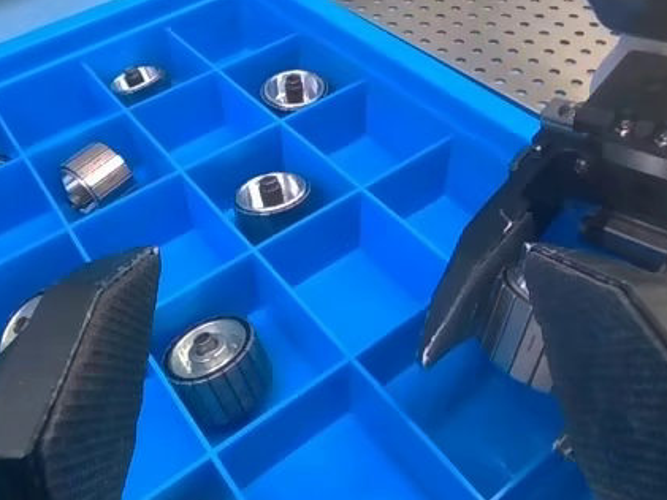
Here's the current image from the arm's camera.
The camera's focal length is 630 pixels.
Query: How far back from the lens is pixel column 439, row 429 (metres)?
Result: about 0.21 m
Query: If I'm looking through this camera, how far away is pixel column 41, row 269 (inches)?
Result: about 9 in
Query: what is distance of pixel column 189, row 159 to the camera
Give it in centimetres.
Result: about 30 cm
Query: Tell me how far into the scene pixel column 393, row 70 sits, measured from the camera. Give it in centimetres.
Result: about 28 cm
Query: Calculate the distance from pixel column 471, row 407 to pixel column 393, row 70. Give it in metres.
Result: about 0.15 m
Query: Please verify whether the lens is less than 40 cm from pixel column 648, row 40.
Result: yes
